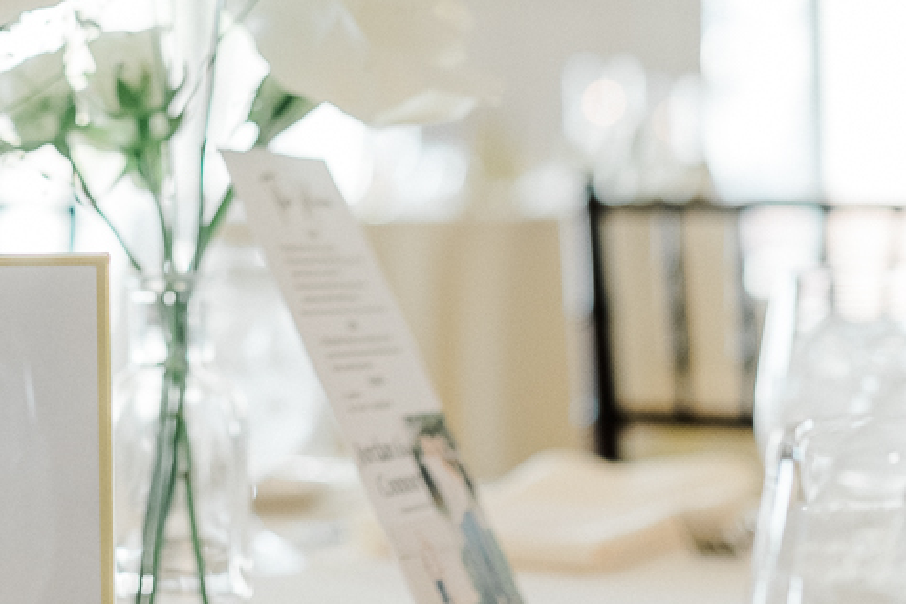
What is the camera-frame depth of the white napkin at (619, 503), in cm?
177.1
